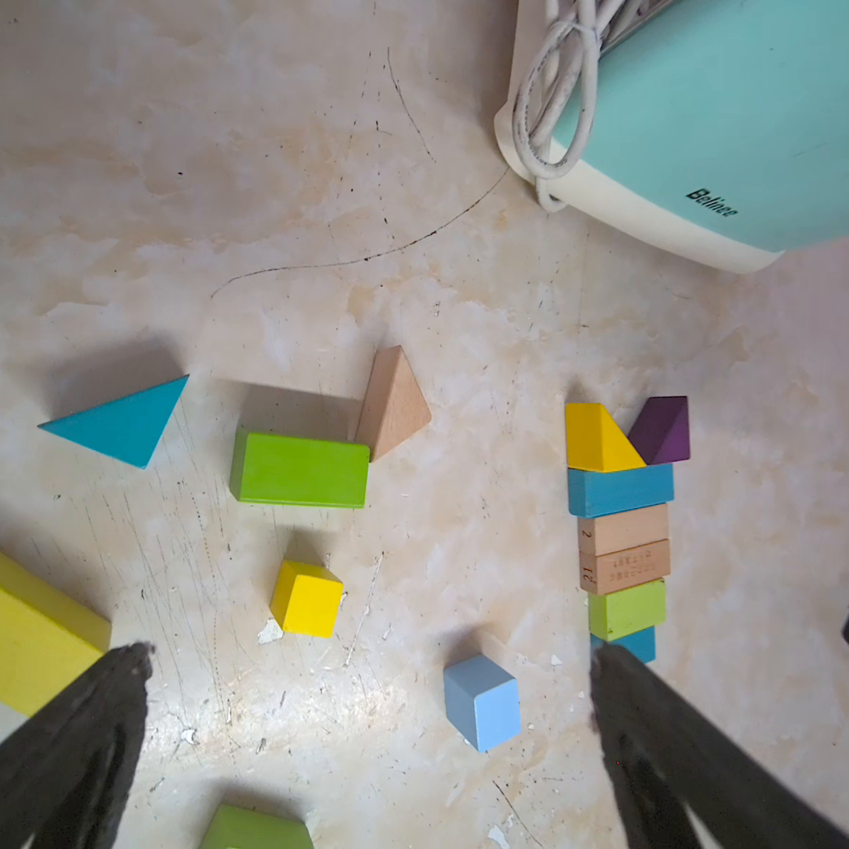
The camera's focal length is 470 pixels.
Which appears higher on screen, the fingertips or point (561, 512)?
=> Point (561, 512) is higher in the picture.
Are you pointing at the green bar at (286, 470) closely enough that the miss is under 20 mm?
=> no
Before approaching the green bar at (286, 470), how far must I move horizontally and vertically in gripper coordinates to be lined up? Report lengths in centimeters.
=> Move the gripper 3.3 cm left and 3.1 cm down.
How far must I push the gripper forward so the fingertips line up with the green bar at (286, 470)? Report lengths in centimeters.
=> 11.5 cm forward.
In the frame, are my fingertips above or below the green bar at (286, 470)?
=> In the frame, the fingertips are below the green bar at (286, 470).
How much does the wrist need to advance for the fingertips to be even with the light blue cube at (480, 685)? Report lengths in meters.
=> 0.106 m along the approach axis.
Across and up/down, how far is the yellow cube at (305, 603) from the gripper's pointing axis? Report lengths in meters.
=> You'd move 0.025 m left and 0.087 m down.
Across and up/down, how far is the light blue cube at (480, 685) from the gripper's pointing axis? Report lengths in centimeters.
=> You'd move 6.6 cm right and 15.9 cm down.
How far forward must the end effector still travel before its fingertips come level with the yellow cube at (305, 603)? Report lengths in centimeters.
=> Looks like 9.6 cm.
